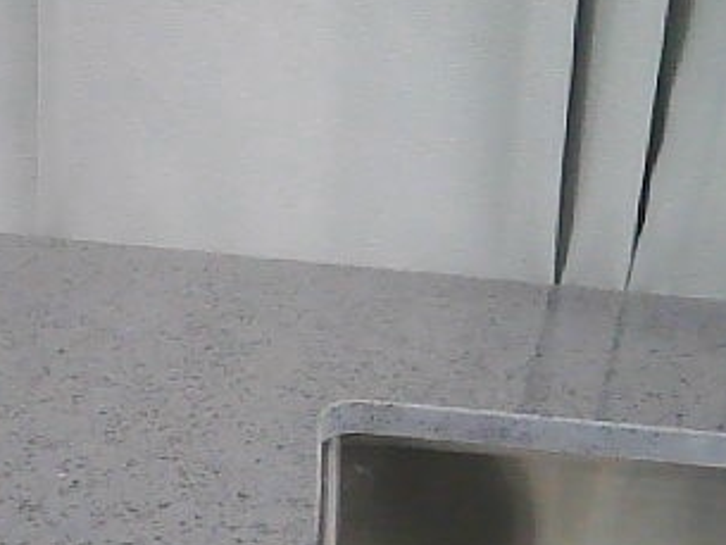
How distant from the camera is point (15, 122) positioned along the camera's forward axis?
22.94 inches

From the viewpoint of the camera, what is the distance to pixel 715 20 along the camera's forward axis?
1.910 feet

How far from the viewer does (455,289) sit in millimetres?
581

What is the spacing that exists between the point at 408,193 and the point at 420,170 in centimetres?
1.3

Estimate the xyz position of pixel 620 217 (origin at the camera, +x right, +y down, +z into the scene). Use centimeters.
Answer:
(13.0, -2.8, 60.5)

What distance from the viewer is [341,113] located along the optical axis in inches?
23.39

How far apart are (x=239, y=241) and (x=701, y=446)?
25.2 centimetres

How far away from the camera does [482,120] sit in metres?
0.596

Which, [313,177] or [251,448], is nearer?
[251,448]

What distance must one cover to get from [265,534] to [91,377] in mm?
122

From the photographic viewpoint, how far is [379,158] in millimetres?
600

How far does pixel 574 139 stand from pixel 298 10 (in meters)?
0.152

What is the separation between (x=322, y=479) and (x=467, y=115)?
26.4 centimetres

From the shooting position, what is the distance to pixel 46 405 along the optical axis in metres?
0.409

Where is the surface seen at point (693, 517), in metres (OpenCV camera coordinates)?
(0.132, 0.098, 0.475)

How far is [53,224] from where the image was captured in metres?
0.590

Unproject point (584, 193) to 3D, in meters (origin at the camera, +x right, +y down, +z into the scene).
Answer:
(0.112, -0.040, 0.604)

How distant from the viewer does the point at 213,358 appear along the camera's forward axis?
46.6 centimetres

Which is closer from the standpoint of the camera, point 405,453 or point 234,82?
point 405,453

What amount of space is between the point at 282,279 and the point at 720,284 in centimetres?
22.7
